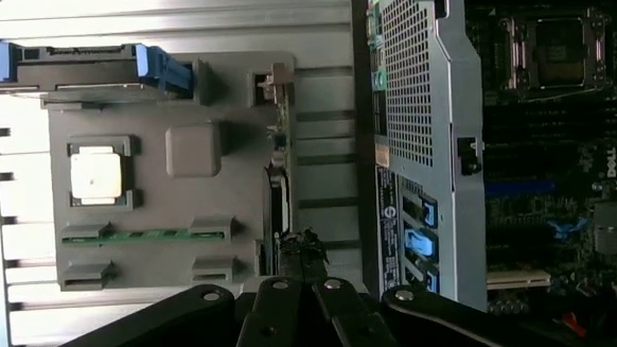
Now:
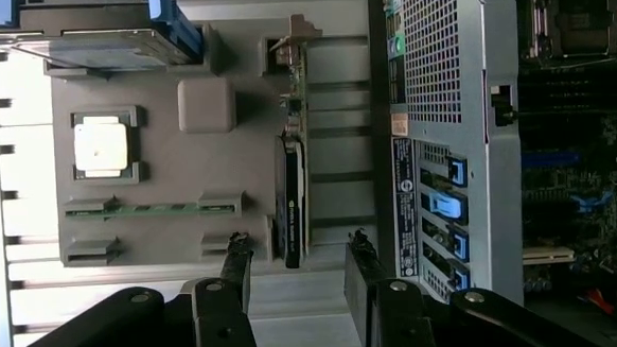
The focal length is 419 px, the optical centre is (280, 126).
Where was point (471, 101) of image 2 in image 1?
[440, 149]
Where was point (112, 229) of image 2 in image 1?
[107, 254]
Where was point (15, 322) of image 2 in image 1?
[14, 341]
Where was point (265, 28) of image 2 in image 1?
[253, 64]
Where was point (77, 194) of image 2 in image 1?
[74, 220]
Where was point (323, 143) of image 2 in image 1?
[312, 170]
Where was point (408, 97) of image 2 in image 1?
[389, 131]
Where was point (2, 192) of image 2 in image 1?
[2, 218]
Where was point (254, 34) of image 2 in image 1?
[244, 67]
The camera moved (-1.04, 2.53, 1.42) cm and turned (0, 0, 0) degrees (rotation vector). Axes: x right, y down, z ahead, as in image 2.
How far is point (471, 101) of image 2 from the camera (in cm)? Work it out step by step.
In image 1: (440, 149)
Lens distortion: small
Without the rotation = (440, 149) rotated by (0, 0, 0) degrees = (440, 149)
Parallax in y = 149 - 101 = 48 px
Pixels from centre = 149 - 126 = 23 px
Depth = (focal length * move down - pixels from centre * move ahead) / parallax = (419 * 2.53 - 23 * 1.42) / 48 = (1060.07 - 32.66) / 48 = 1027.41 / 48 = 21.4 cm
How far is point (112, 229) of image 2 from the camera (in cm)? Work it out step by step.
In image 1: (107, 254)
Lens distortion: small
Without the rotation = (107, 254) rotated by (0, 0, 0) degrees = (107, 254)
Parallax in y = 254 - 229 = 25 px
Pixels from centre = 254 - 126 = 128 px
Depth = (focal length * move down - pixels from centre * move ahead) / parallax = (419 * 2.53 - 128 * 1.42) / 25 = (1060.07 - 181.76) / 25 = 878.31 / 25 = 35.1 cm
